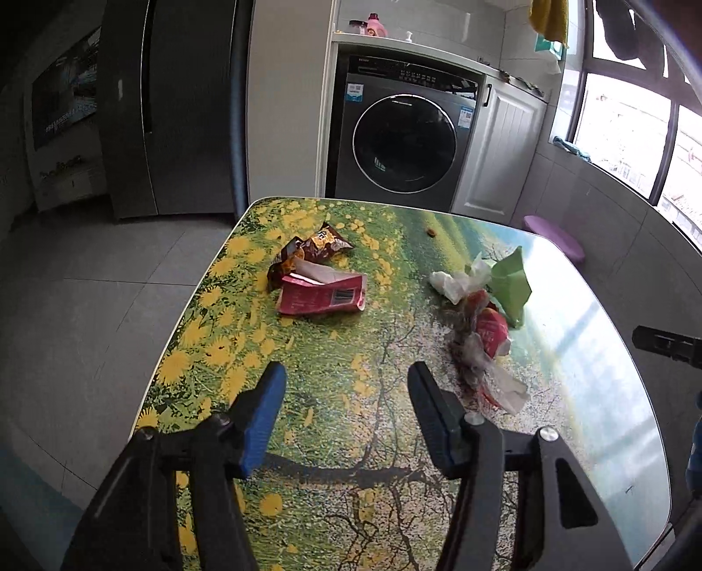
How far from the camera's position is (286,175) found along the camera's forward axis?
1.080 metres

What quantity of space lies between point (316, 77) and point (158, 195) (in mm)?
1005

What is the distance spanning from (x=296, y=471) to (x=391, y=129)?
120.8 centimetres

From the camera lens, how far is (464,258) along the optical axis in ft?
1.094

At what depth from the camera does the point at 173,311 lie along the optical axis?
0.800 metres

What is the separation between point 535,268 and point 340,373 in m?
0.346

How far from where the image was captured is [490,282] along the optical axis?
0.241m

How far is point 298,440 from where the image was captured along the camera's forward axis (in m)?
0.156

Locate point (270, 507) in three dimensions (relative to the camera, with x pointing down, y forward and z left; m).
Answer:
(0.126, 0.119, 0.045)

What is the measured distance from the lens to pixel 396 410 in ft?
0.585

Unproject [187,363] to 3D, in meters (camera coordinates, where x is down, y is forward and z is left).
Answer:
(0.054, 0.186, 0.129)

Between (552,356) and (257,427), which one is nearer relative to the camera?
(257,427)

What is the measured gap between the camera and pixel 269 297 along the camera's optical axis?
0.249m

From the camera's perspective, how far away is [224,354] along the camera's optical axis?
0.198 m

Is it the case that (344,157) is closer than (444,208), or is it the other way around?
(344,157)

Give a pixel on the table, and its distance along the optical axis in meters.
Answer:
[307, 505], 0.124 meters

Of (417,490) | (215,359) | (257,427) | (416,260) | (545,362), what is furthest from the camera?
(416,260)

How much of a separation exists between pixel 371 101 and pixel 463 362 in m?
1.121

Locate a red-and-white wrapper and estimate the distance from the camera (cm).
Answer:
(492, 330), 21.0 cm
